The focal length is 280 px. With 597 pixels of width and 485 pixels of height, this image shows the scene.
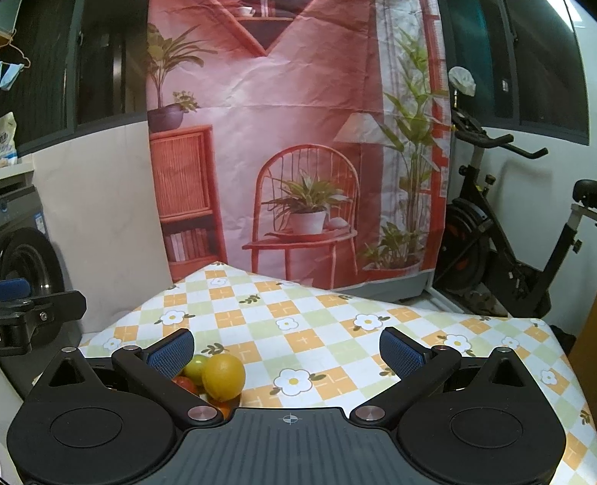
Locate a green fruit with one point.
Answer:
(195, 368)

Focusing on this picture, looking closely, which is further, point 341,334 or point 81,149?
point 81,149

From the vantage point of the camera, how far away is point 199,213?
901 millimetres

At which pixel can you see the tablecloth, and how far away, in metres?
(338, 340), 0.466 metres

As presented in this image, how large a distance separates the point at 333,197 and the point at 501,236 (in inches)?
31.01

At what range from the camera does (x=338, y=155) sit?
100.0 cm

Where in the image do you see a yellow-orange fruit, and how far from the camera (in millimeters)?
(223, 376), 296 millimeters

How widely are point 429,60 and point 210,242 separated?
1.206 meters

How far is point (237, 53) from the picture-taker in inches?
30.29

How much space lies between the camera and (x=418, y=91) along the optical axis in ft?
3.325

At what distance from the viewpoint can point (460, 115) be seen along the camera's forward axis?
3.715 feet

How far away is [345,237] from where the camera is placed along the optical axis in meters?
1.120

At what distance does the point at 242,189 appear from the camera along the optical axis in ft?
3.050

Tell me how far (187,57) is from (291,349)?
0.892 metres

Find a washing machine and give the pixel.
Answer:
[25,256]

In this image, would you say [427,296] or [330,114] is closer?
[330,114]

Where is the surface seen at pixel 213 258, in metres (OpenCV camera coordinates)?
(-0.295, 0.055, 0.963)

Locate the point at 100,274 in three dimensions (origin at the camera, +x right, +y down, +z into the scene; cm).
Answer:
(-93.4, 13.5, 110.6)

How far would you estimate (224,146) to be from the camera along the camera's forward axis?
0.861 m

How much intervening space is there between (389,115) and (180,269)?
0.977 m

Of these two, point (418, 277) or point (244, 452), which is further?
point (418, 277)
